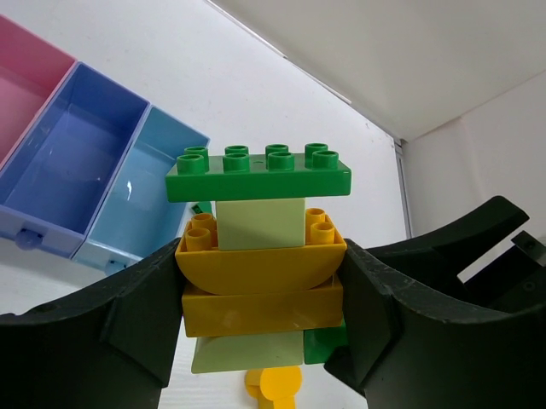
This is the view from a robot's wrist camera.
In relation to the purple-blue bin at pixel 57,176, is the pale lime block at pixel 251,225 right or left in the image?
right
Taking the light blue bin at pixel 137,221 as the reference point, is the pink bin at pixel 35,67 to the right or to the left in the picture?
left
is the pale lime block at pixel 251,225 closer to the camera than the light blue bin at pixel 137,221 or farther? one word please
closer
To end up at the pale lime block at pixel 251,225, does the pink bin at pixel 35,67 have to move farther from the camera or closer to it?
closer
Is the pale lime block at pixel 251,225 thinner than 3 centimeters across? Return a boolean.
true
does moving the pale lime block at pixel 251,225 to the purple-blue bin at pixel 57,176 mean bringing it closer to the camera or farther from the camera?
farther
